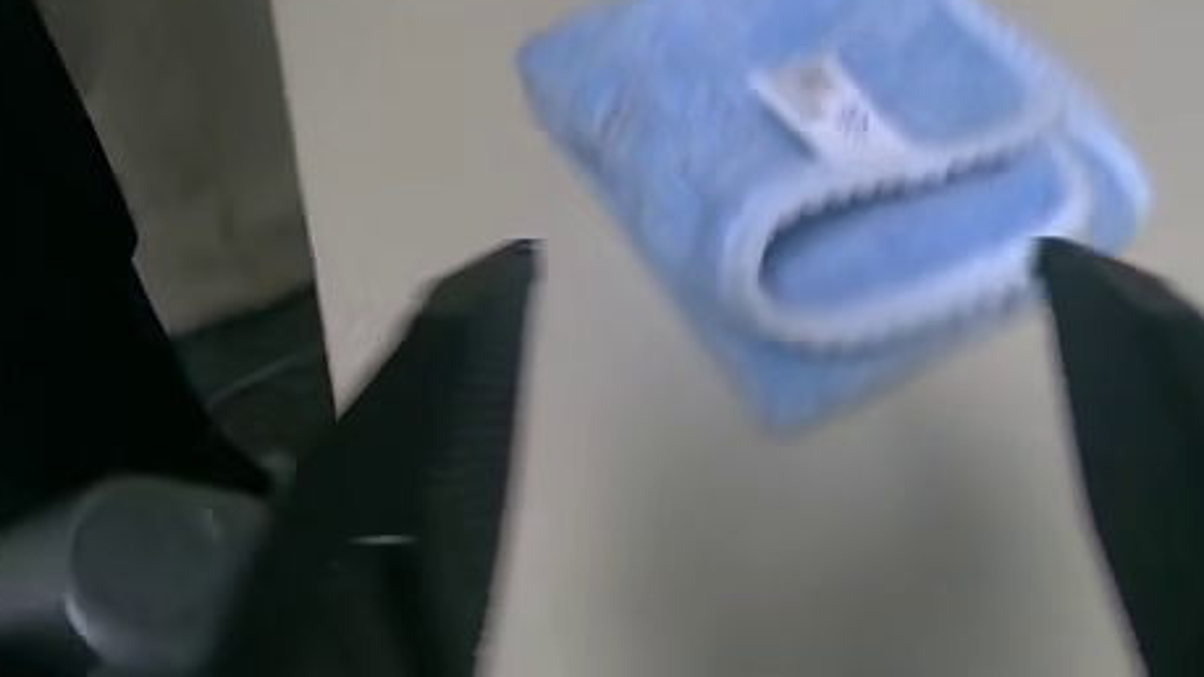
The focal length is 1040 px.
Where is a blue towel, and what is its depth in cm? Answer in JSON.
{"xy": [848, 195], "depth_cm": 25.5}
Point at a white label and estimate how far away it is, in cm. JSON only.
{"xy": [835, 124], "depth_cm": 27.8}
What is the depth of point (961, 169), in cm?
25.7
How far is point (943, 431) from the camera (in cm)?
25.3
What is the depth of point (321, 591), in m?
0.08
